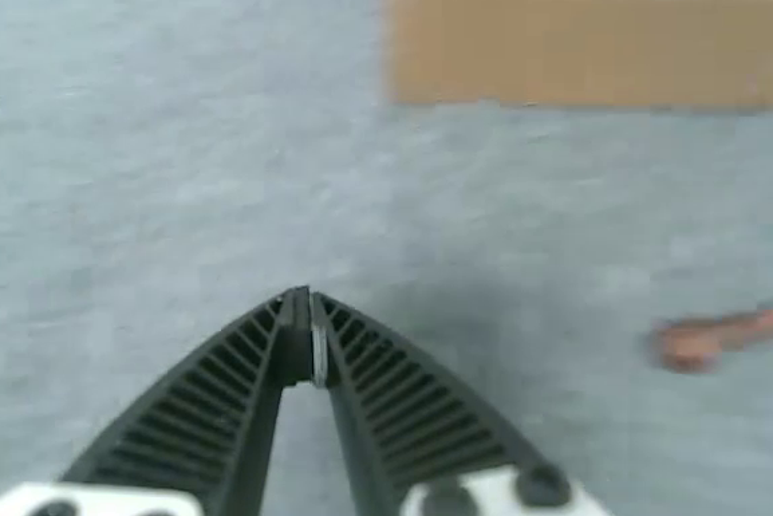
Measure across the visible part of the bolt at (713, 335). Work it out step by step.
Physical span ≈ 1.5 cm
Edge pixels: (711, 317), (718, 362)
Apparent span = sqrt((718 - 711)^2 + (362 - 317)^2) = 46 px
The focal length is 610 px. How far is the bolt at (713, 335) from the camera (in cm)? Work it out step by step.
Depth = focal length * physical span / apparent span = 610 * 1.5 / 46 = 19.9 cm
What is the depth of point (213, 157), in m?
0.213
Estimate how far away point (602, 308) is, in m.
0.207
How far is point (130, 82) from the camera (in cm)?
21.9
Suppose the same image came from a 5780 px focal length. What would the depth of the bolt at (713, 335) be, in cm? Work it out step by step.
Depth = focal length * physical span / apparent span = 5780 * 1.5 / 46 = 188.5 cm
